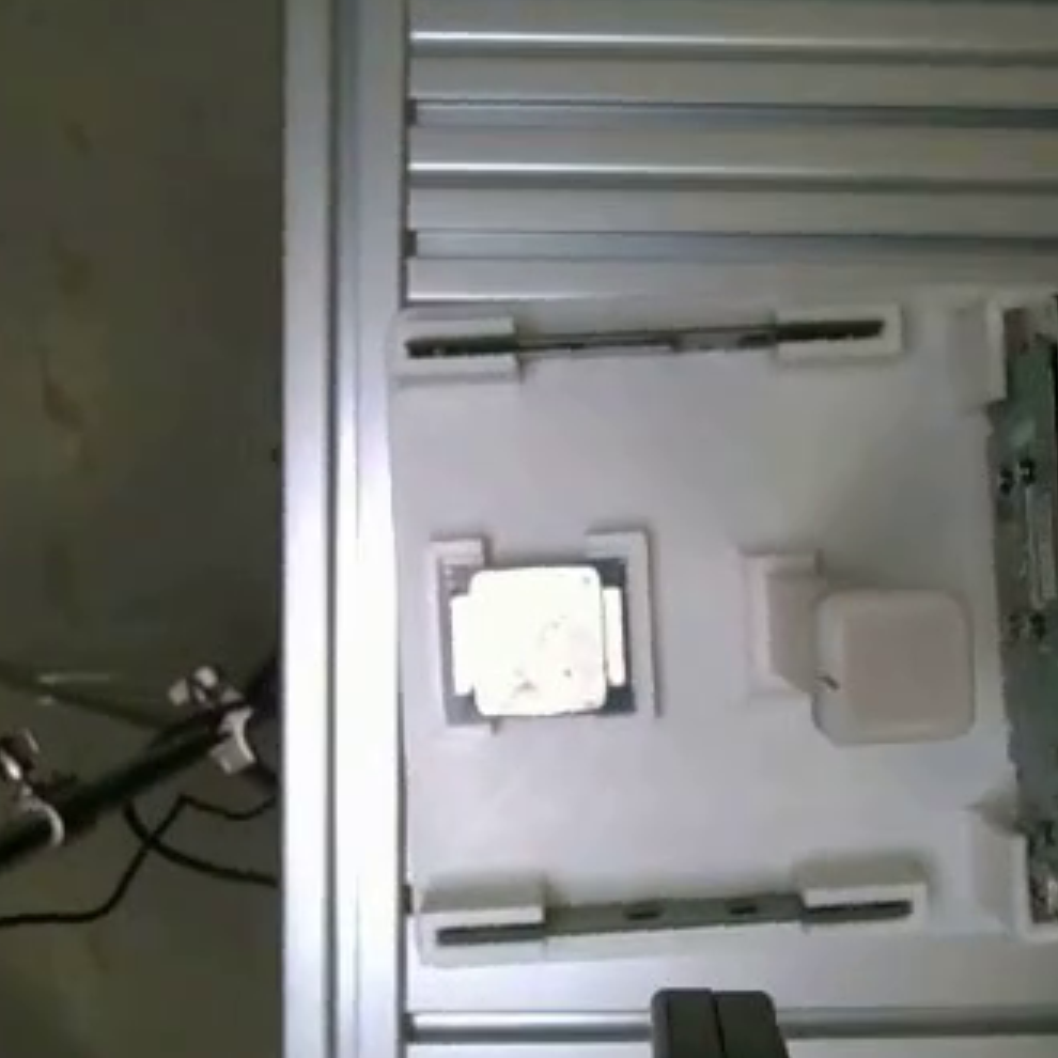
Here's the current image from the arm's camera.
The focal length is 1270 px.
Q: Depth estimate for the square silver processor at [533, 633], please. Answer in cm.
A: 36.5 cm
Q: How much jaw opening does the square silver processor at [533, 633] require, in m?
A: 0.052 m
